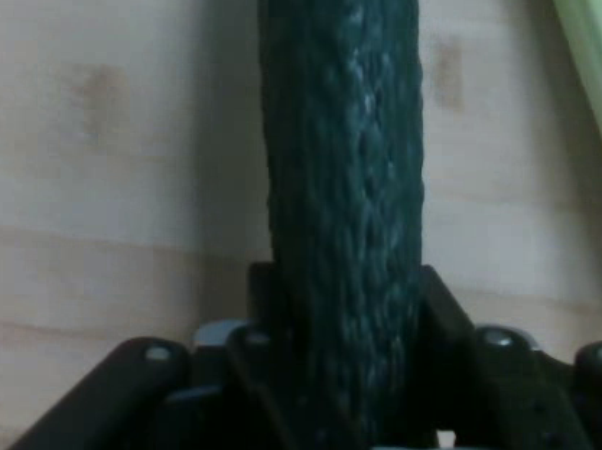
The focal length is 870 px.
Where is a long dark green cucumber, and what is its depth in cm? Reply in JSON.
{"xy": [345, 209], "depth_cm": 14.8}
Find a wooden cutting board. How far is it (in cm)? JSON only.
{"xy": [2, 178], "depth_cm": 23.1}
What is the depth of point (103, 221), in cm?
22.9
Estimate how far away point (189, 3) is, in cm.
24.8
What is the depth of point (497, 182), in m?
0.239
